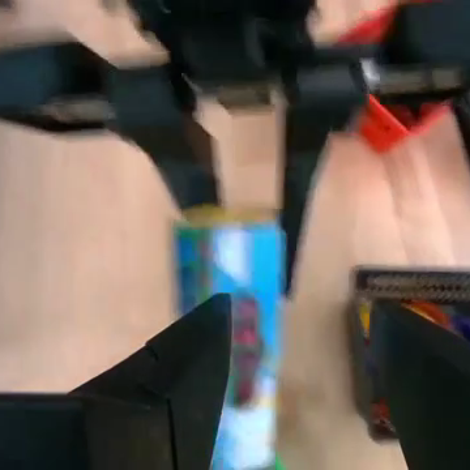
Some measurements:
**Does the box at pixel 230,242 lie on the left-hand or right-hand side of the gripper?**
left

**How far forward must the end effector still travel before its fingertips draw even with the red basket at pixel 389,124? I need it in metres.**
roughly 0.29 metres

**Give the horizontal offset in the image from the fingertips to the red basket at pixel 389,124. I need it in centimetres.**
11 centimetres to the right

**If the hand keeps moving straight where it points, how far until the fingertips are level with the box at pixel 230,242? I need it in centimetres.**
roughly 3 centimetres

